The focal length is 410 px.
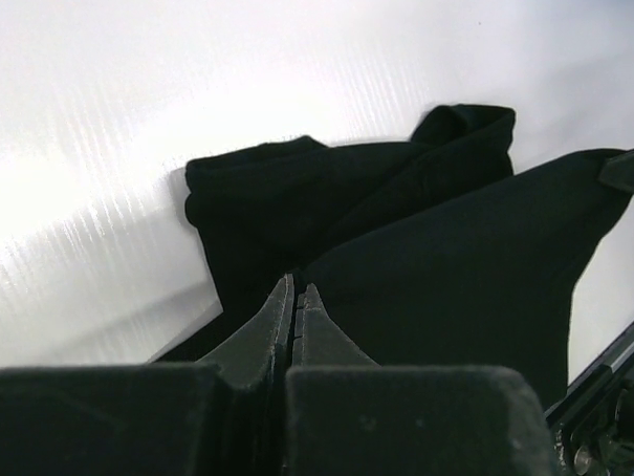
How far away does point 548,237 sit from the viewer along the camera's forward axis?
0.257 metres

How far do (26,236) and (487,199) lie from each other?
0.240 m

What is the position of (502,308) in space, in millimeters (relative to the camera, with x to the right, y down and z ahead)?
(137, 52, 300)

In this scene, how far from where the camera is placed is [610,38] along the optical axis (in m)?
0.437

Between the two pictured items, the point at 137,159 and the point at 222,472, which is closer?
the point at 222,472

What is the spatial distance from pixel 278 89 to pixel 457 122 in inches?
5.35

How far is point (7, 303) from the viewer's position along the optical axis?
0.178m

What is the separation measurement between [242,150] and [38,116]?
9.6 centimetres

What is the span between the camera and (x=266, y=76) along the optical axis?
0.782ft

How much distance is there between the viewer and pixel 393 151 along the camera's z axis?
0.865 ft

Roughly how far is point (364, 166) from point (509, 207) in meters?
0.089

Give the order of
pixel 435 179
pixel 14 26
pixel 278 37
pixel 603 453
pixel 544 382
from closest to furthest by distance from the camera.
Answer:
1. pixel 14 26
2. pixel 278 37
3. pixel 435 179
4. pixel 544 382
5. pixel 603 453

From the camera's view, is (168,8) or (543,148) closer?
(168,8)

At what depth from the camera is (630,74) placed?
18.08 inches

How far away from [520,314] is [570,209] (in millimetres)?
99

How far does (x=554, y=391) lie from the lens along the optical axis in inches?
14.50

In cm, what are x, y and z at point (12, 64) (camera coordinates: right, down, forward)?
(-13.3, -7.6, 17.9)

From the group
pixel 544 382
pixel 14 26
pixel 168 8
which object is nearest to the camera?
pixel 14 26

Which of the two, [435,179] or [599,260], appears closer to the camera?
[435,179]

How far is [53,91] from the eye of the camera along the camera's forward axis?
7.33 inches

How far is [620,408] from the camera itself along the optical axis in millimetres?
430

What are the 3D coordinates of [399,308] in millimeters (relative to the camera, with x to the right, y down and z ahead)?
(51, 43, 251)

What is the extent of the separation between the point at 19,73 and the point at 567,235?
1.031 ft
